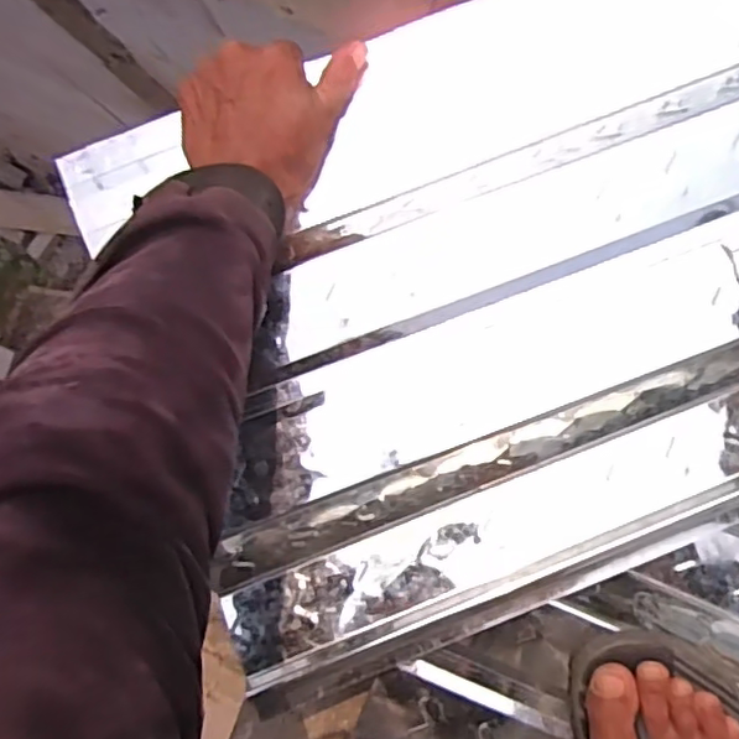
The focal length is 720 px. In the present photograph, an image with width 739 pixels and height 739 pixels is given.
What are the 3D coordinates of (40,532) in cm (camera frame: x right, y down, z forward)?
(-10.0, 5.1, 22.5)

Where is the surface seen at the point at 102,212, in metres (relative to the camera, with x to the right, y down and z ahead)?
(-0.176, -0.101, 0.503)

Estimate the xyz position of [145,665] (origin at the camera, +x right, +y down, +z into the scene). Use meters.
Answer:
(-0.064, 0.087, 0.207)

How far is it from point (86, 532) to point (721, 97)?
449mm

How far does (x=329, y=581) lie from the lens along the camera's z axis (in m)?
0.47

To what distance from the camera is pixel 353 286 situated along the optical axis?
450mm

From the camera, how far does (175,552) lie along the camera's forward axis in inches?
9.80

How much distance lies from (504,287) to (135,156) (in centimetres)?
25.7

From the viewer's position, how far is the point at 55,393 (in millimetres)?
270

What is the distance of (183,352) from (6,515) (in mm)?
101

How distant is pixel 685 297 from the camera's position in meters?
0.44

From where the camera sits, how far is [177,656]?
22.1 cm

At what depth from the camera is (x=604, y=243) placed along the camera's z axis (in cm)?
44.5

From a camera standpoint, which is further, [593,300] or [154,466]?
[593,300]

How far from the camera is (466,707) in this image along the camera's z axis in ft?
1.54

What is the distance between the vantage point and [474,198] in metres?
0.46

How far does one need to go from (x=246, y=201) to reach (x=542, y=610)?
12.24 inches

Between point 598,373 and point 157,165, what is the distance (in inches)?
12.53

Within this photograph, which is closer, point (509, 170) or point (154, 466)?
point (154, 466)

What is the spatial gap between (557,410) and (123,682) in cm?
32.7
